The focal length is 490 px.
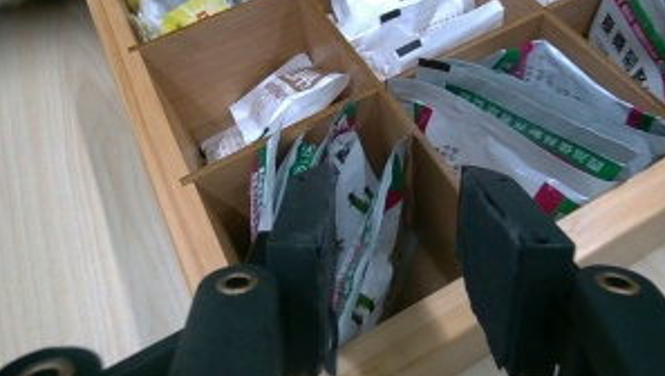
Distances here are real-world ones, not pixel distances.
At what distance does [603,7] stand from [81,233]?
0.246m

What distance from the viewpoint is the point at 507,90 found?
146mm

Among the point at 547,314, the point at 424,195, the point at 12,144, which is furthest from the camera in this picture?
the point at 12,144

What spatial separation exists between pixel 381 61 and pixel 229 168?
0.234 ft

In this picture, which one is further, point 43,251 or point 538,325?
point 43,251

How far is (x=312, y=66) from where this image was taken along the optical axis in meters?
0.225

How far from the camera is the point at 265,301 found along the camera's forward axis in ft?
0.220

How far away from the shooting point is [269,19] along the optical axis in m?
0.205

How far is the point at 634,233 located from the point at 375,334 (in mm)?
81

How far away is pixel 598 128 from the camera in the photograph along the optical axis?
14.0 centimetres

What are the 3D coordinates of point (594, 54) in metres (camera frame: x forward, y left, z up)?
(0.159, -0.089, 0.045)

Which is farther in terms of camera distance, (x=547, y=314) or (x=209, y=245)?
(x=209, y=245)

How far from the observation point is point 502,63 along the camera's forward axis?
6.55 inches

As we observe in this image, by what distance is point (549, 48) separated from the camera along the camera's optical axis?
0.533 feet

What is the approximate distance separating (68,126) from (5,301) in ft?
0.322

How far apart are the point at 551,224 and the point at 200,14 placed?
190 millimetres

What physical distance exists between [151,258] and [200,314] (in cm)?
17.3

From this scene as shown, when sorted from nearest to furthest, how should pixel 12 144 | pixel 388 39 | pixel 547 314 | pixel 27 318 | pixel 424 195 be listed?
pixel 547 314 → pixel 424 195 → pixel 388 39 → pixel 27 318 → pixel 12 144

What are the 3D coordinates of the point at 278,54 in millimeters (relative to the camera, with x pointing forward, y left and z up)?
(221, 24, 61)

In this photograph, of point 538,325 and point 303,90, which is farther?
point 303,90

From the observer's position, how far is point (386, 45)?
0.193 metres

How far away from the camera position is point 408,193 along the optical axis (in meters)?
0.171

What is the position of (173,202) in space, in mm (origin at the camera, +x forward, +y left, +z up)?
(150, 48, -4)
